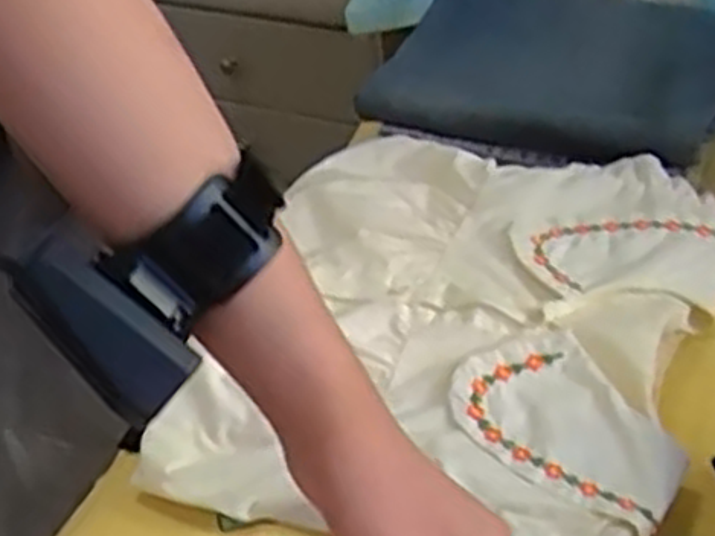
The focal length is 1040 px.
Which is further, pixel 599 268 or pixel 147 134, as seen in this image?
pixel 599 268

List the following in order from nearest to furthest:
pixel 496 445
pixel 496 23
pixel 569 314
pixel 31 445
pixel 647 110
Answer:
1. pixel 496 445
2. pixel 569 314
3. pixel 647 110
4. pixel 496 23
5. pixel 31 445

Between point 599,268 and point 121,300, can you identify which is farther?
point 599,268

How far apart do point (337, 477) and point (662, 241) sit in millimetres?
367

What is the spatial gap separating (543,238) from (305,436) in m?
0.328

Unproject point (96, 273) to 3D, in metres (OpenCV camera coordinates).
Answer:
(-0.091, 0.002, 0.367)

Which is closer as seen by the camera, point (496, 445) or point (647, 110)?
point (496, 445)

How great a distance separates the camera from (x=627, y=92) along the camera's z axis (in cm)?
81.0

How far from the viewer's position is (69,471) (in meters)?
1.237

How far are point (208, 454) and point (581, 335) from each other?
0.226 metres

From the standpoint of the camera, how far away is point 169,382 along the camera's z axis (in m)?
0.366

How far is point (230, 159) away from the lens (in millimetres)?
370

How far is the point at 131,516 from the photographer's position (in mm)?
590

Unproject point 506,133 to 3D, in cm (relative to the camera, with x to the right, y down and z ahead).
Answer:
(11.1, -9.9, 77.2)

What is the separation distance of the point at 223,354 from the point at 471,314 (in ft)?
0.817

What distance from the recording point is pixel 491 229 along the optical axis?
2.238ft

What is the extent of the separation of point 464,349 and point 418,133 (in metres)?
0.258

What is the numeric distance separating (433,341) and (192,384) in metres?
0.144

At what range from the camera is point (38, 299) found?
37.2 cm

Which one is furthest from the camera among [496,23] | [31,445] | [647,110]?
[31,445]

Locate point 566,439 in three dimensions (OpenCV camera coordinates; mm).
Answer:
(111, 91, 543)

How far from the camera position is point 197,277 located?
14.62 inches

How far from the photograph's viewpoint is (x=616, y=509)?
20.10 inches
